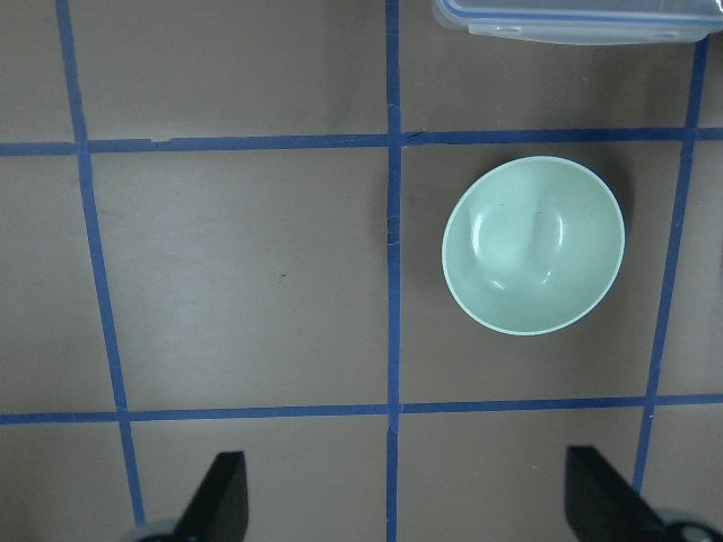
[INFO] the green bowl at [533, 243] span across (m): 0.13
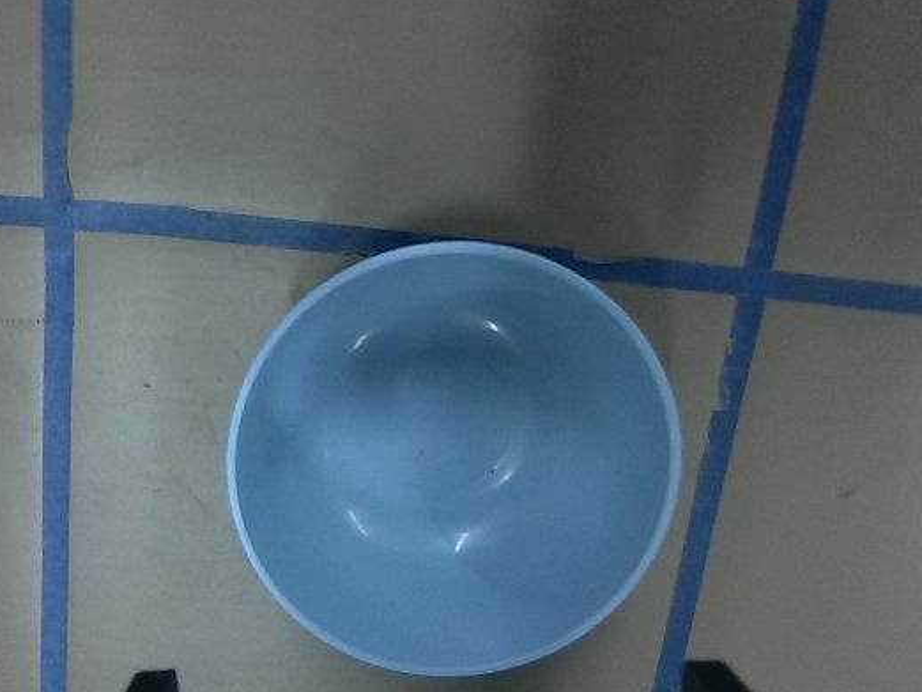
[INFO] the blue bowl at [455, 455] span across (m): 0.13
